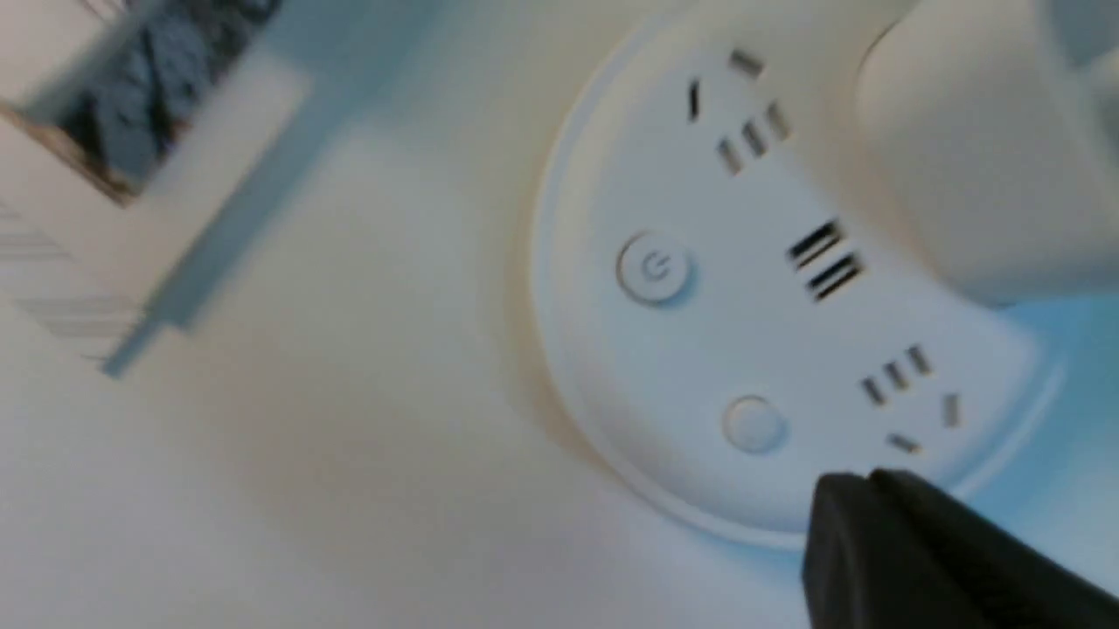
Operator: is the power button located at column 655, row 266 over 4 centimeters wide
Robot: No
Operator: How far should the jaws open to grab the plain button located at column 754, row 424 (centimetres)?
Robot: 1.5 centimeters
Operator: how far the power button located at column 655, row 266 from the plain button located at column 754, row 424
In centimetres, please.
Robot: 4.2 centimeters
